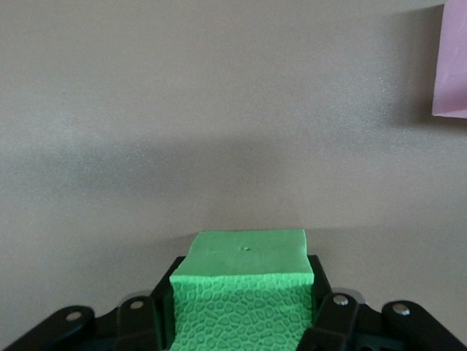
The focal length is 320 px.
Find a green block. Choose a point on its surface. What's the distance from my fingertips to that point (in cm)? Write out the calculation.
Where the fingertips would meet: at (247, 269), depth ≈ 16.4 cm
Green block: at (241, 283), depth ≈ 12.6 cm
Forward = object depth − fingertip depth = 12.6 − 16.4 = -3.8 cm
Right of the fingertips ≈ 0.0 cm
Down from the fingertips ≈ -0.8 cm
Straight-line distance = √(forward² + right² + down²) = √((-3.8)² + 0.0² + (-0.8)²) = 3.9 cm
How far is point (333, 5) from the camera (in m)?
0.177
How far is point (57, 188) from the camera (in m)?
0.185
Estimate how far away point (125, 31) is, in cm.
18.1
